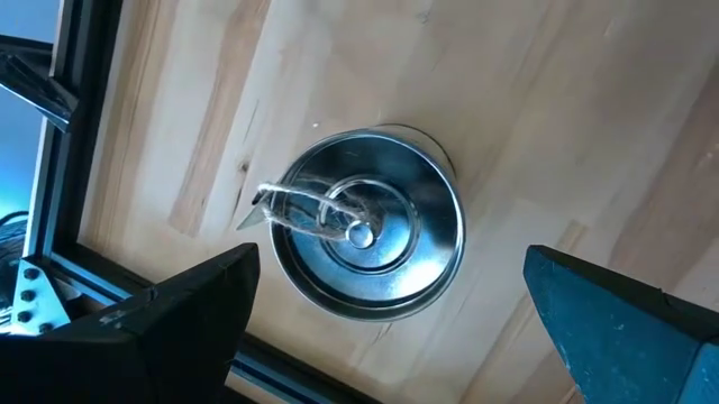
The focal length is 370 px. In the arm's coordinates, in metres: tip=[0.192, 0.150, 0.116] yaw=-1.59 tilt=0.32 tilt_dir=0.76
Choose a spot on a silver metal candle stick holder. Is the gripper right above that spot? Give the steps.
Silver metal candle stick holder: at (371, 238)
Going straight down, the gripper lands at: (408, 244)
Gap right in the image ~ -0.013 m
Gap up in the image ~ 0.003 m
Image right, in the arm's axes = (cos(yaw), sin(yaw)) = (cos(-1.59), sin(-1.59)) = (-0.019, -1.000)
Image up, in the arm's axes = (-sin(yaw), cos(yaw)) = (1.000, -0.019)
Move = gap right * image right + gap up * image up = -0.013 * (-0.019, -1.000) + 0.003 * (1.000, -0.019) = (0.003, 0.013) m
New position = tip + move = (0.192, 0.150) + (0.003, 0.013) = (0.195, 0.163) m
Distance to move = sqrt(0.003**2 + 0.013**2) = 0.013 m
Lined up (within 0.02 m)? 0.013 < 0.02, so yes
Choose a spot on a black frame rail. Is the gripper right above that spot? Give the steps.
Black frame rail: at (67, 124)
Going straight down, the gripper lands at: (408, 244)
Gap right in the image ~ -0.224 m
Gap up in the image ~ 0.057 m
Image right, in the arm's axes = (cos(yaw), sin(yaw)) = (cos(-1.59), sin(-1.59)) = (-0.019, -1.000)
Image up, in the arm's axes = (-sin(yaw), cos(yaw)) = (1.000, -0.019)
Move = gap right * image right + gap up * image up = -0.224 * (-0.019, -1.000) + 0.057 * (1.000, -0.019) = (0.061, 0.223) m
New position = tip + move = (0.192, 0.150) + (0.061, 0.223) = (0.253, 0.373) m
Distance to move = sqrt(0.061**2 + 0.223**2) = 0.231 m
Lined up (within 0.02 m)? 0.231 >= 0.02, so no
